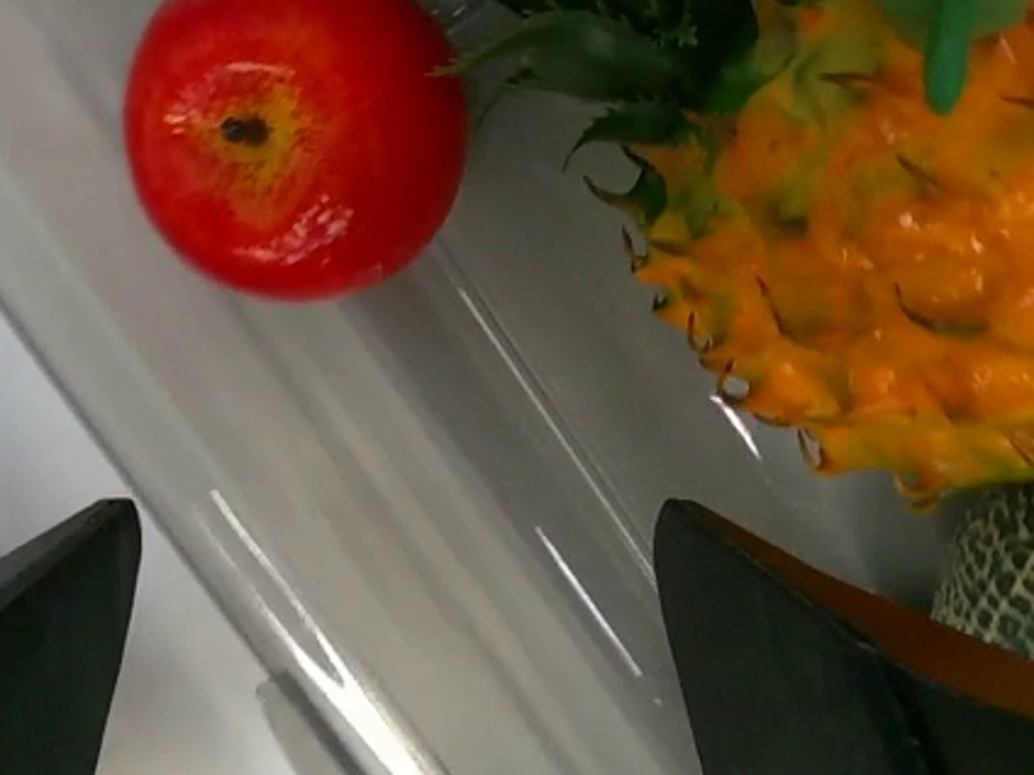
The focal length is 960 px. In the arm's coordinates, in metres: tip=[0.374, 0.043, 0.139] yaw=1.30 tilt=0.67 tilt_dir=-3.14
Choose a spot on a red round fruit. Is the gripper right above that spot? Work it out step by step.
Red round fruit: at (293, 120)
Spot straight below the gripper: (493, 366)
Offset right in the image ≈ -0.033 m
Offset up in the image ≈ 0.064 m
Image right, in the arm's axes = (cos(yaw), sin(yaw)) = (cos(1.30), sin(1.30)) = (0.267, 0.964)
Image up, in the arm's axes = (-sin(yaw), cos(yaw)) = (-0.964, 0.267)
Move = offset right × image right + offset up × image up = -0.033 × (0.267, 0.964) + 0.064 × (-0.964, 0.267) = (-0.071, -0.015) m
Target = tip + move = (0.374, 0.043) + (-0.071, -0.015) = (0.303, 0.028) m
Length of the move = √((-0.071)² + (-0.015)²) = 0.073 m
Lined up (within 0.02 m)? 0.073 ≥ 0.02, so no
